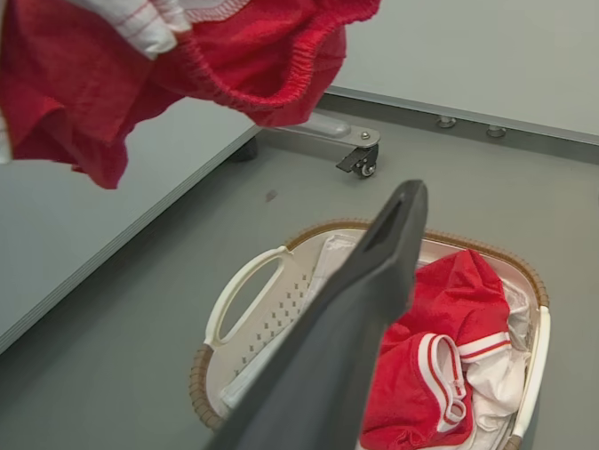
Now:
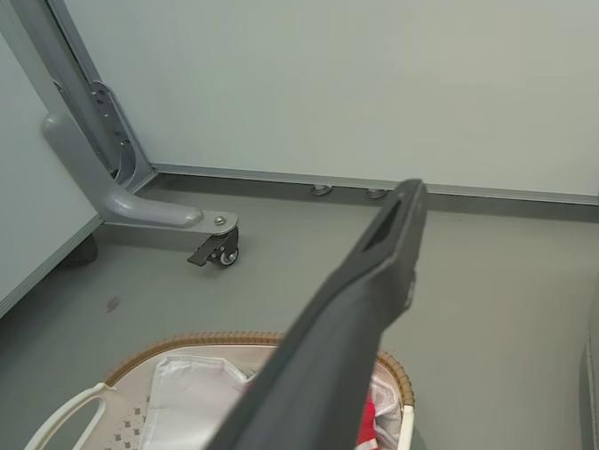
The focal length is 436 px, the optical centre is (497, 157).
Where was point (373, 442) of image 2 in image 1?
[506, 334]
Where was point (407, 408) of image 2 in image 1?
[543, 308]
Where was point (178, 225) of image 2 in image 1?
[329, 134]
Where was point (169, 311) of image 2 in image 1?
[317, 208]
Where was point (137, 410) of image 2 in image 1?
[304, 276]
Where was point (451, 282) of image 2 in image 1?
[563, 220]
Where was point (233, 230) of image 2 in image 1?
[374, 146]
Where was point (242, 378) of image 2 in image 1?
hidden
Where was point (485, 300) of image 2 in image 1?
[596, 241]
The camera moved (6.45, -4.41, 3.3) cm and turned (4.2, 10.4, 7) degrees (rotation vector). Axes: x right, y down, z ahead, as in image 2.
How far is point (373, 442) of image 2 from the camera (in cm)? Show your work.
Match in image 1: (506, 334)
Lens distortion: small
With the camera's turn undone = (506, 334) rotated by (-4.2, -10.4, -7) degrees = (450, 377)
Shift in x = 450 - 373 = 77 px
Pixels from centre = 450 - 497 = -47 px
Depth = (focal length * move right - pixels from centre * move ahead) / shift = (436 * 6.45 - (-47) * 3.3) / 77 = (2812.2 - (-155.1)) / 77 = 2967.3 / 77 = 38.5 cm
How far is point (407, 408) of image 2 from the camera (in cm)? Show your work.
Match in image 1: (543, 308)
Lens distortion: small
With the camera's turn undone = (543, 308) rotated by (-4.2, -10.4, -7) degrees = (484, 342)
Shift in x = 484 - 407 = 77 px
Pixels from centre = 484 - 497 = -13 px
Depth = (focal length * move right - pixels from centre * move ahead) / shift = (436 * 6.45 - (-13) * 3.3) / 77 = (2812.2 - (-42.9)) / 77 = 2855.1 / 77 = 37.1 cm
